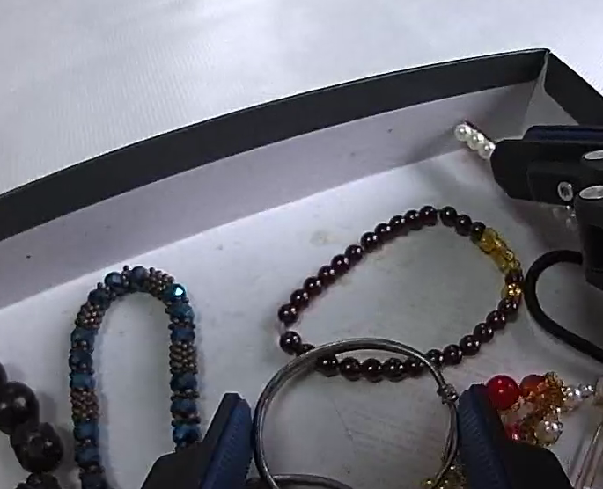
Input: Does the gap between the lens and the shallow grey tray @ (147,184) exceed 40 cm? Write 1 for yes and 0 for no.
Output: 0
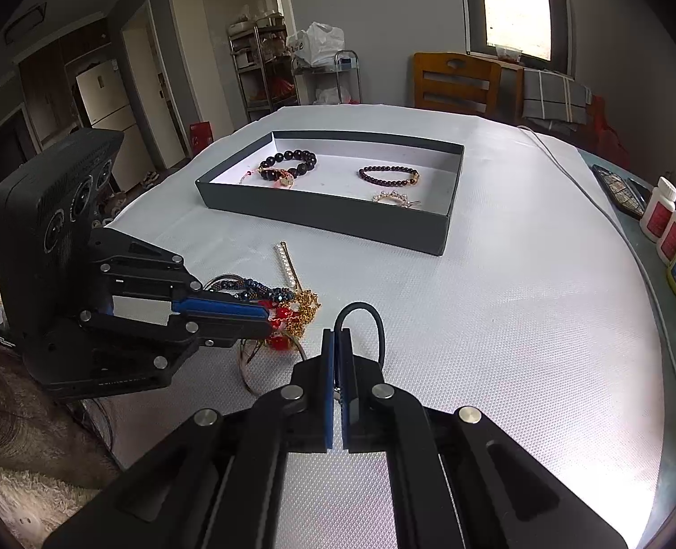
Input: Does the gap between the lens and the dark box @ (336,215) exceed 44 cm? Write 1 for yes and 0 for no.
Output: 0
